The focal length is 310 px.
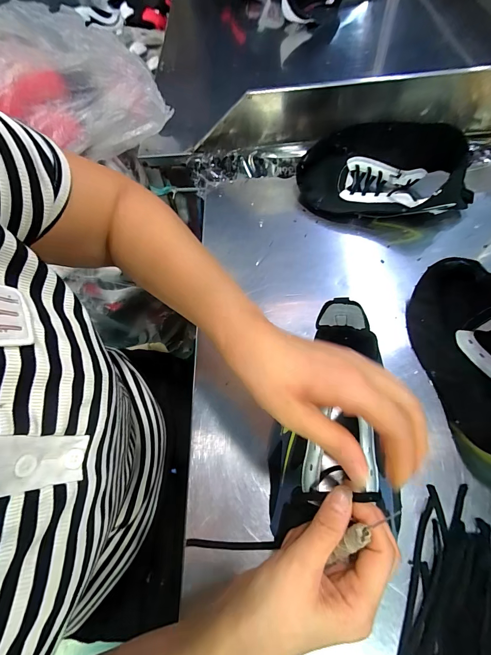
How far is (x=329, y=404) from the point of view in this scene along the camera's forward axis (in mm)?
197

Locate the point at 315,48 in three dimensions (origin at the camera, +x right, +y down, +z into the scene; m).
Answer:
(0.197, -0.779, 0.880)

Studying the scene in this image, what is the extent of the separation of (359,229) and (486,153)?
0.944 feet

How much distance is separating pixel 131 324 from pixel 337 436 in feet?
2.240

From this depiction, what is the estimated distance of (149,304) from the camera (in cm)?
78.0

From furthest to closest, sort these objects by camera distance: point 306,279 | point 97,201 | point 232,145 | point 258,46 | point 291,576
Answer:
point 258,46 > point 232,145 > point 306,279 > point 97,201 > point 291,576

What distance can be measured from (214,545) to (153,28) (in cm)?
168.2

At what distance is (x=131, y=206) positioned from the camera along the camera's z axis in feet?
0.942

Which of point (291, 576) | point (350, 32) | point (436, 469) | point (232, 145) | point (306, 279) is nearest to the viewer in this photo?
point (291, 576)

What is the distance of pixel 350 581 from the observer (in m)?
0.196

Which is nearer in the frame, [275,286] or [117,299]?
[275,286]

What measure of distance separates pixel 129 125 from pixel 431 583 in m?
0.700

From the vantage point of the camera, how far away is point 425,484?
312 millimetres

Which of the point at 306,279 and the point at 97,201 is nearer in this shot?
the point at 97,201

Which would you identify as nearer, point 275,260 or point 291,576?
point 291,576

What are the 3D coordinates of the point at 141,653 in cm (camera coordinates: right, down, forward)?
(-7.1, 22.4, 21.6)

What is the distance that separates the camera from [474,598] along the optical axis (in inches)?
10.40

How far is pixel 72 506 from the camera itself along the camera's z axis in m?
0.190

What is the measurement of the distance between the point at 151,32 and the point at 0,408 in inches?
63.36

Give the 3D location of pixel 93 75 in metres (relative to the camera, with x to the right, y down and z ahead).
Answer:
(-0.237, -0.392, 0.489)

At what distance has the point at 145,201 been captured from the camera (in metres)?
0.298

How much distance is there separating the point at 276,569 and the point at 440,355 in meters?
0.303

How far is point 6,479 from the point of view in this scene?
0.550ft
